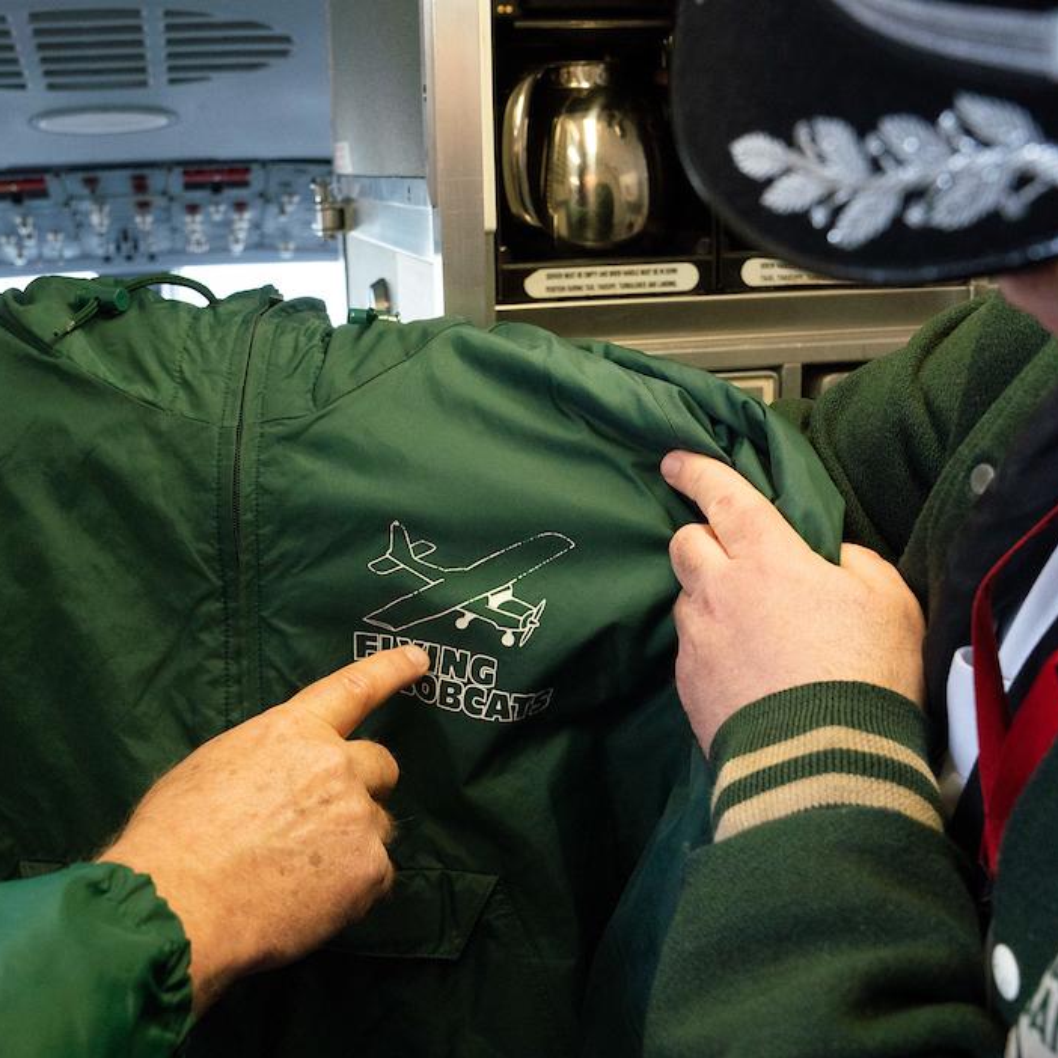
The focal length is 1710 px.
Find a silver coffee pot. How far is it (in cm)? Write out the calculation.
Pixel: (579, 155)
Edge pixels: (550, 65), (608, 246)
Apparent size = √((608 − 550)² + (246 − 65)²) = 190 px
Real size ≈ 14.2 cm
Depth = focal length × real size ÷ apparent size = 1710 × 14.2 ÷ 190 = 127.8 cm
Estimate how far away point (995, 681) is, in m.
0.76
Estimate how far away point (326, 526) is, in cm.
92.3
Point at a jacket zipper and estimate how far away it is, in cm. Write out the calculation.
Pixel: (237, 532)
Edge pixels: (226, 727), (252, 318)
Apparent size = √((252 − 226)² + (727 − 318)²) = 410 px
Real size ≈ 22.9 cm
Depth = focal length × real size ÷ apparent size = 1710 × 22.9 ÷ 410 = 95.5 cm
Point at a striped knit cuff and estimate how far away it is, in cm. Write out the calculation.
Pixel: (822, 755)
Edge pixels: (713, 764), (924, 746)
Apparent size = √((924 − 713)² + (764 − 746)²) = 212 px
Real size ≈ 9.5 cm
Depth = focal length × real size ÷ apparent size = 1710 × 9.5 ÷ 212 = 76.6 cm
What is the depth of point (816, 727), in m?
0.77
